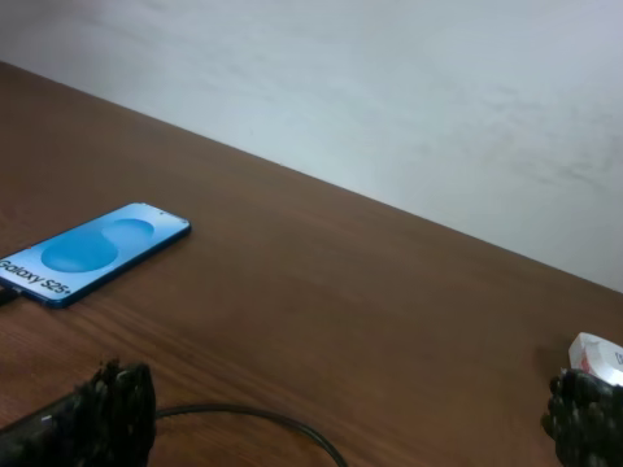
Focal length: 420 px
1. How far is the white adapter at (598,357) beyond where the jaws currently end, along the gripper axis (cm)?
19 cm.
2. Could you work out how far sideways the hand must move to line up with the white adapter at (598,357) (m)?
Right 0.19 m.
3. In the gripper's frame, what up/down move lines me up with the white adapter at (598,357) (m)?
Down 0.16 m.
